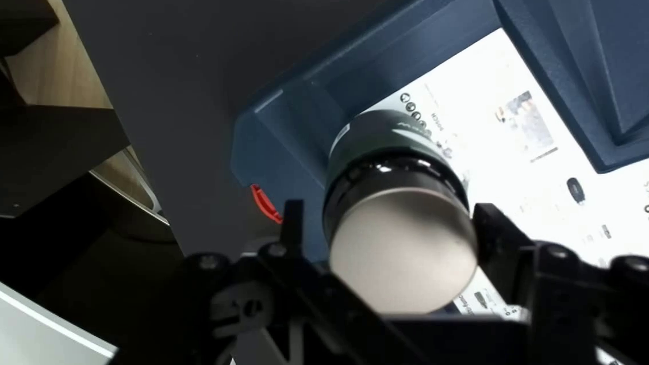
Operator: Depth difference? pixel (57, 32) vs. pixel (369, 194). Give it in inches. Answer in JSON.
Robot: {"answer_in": 36.1}
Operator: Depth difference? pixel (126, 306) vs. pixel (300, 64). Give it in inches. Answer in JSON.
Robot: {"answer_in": 35.5}
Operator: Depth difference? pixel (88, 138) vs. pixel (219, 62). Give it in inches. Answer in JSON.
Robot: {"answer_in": 21.8}
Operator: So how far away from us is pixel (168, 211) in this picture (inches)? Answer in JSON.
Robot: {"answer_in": 15.4}
